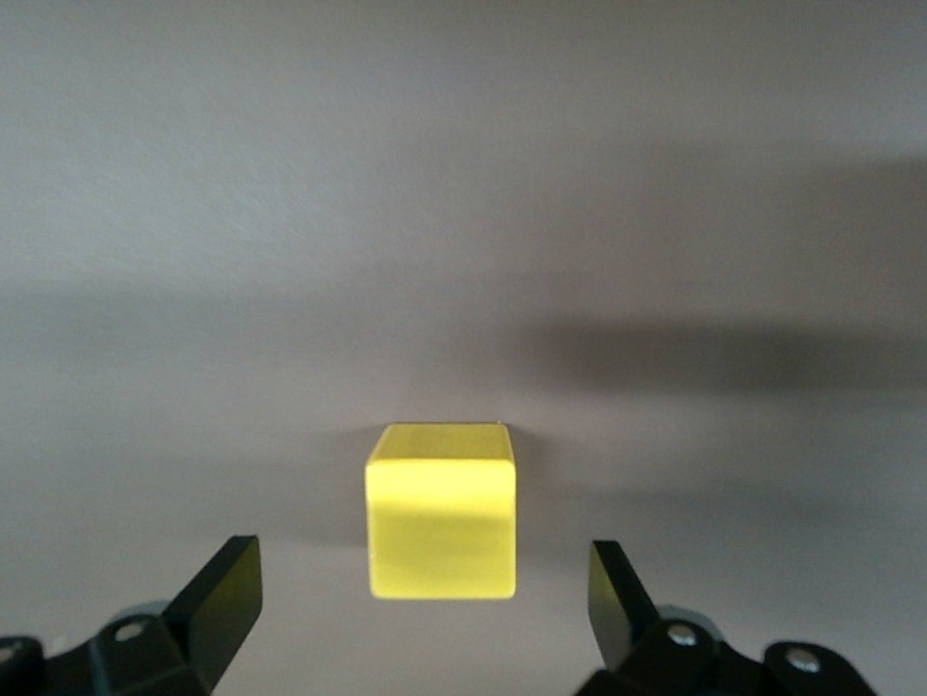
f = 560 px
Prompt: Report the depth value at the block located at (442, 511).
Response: Approx. 18.1 cm.

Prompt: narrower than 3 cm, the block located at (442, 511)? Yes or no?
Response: No.

